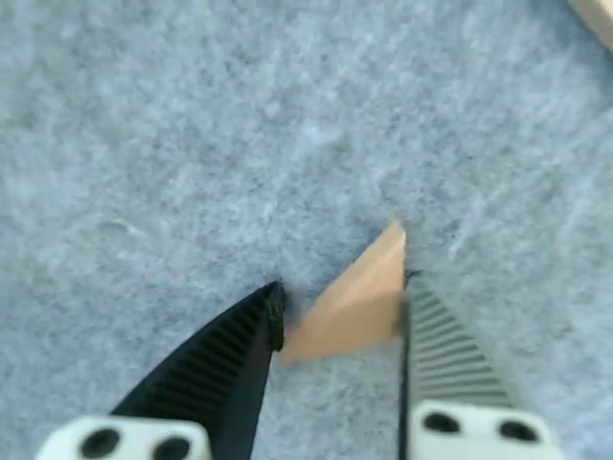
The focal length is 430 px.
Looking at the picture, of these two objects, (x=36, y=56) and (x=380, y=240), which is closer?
(x=36, y=56)

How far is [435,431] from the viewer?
72mm

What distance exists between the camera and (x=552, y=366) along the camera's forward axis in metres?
0.142

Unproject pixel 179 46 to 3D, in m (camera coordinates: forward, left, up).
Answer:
(0.085, 0.025, 0.036)

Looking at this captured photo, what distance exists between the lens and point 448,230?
112 mm

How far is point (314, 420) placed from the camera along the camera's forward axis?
0.458 ft

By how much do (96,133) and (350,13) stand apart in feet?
0.188

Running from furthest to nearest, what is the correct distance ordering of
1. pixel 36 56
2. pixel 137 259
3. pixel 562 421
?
pixel 562 421 > pixel 137 259 > pixel 36 56

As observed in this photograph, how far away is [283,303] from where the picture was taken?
116 mm

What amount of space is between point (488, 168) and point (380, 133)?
0.096ft

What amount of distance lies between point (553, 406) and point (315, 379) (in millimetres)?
88

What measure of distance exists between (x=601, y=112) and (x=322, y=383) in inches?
4.07

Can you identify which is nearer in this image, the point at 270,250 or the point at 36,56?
the point at 36,56

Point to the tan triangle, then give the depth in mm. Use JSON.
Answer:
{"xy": [351, 302], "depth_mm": 111}

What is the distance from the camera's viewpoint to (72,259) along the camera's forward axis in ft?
0.339

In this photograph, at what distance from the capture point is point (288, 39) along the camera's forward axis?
0.285 feet

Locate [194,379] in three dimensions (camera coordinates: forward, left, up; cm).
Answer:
(9.0, 2.3, -3.0)

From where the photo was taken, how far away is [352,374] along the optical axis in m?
0.132
